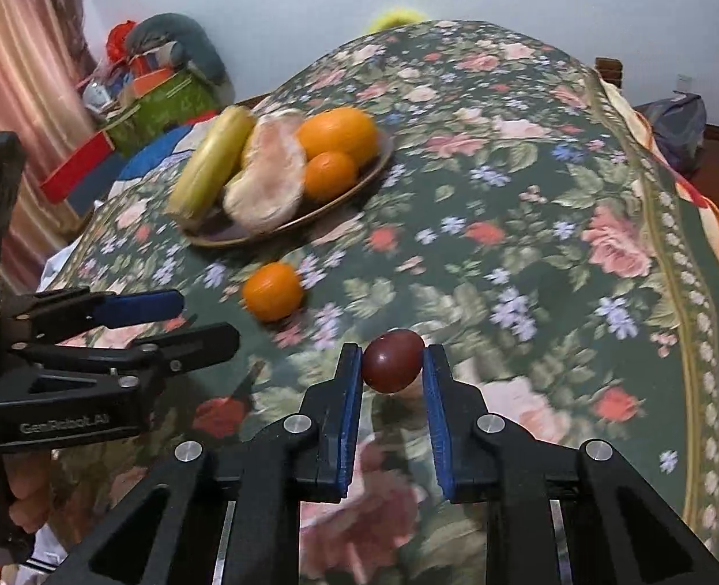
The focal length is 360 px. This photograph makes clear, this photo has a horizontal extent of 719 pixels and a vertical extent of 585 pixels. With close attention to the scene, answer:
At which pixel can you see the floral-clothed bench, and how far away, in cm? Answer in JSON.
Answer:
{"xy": [515, 235], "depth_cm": 20.3}

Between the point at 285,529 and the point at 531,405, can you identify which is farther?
the point at 531,405

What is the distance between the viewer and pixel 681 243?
17.1 cm

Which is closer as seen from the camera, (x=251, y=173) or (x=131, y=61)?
(x=251, y=173)

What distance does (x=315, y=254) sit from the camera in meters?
0.23

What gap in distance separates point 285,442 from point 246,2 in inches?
68.93

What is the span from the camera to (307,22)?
1188 mm

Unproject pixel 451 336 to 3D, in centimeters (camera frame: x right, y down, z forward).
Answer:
(4.2, 2.1, 16.1)

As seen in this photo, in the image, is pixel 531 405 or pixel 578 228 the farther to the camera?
pixel 578 228

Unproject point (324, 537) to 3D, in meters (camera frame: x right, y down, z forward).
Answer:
(-0.015, 0.095, 0.114)

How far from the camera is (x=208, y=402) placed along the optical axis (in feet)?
0.56

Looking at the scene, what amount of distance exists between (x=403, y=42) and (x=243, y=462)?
2.049 feet

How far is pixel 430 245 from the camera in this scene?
0.20m

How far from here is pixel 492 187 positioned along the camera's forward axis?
0.23 metres

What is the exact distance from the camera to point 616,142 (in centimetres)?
23.1

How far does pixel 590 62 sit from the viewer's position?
3.238ft

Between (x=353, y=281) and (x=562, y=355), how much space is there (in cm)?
11.7

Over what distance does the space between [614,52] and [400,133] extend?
138.9 cm
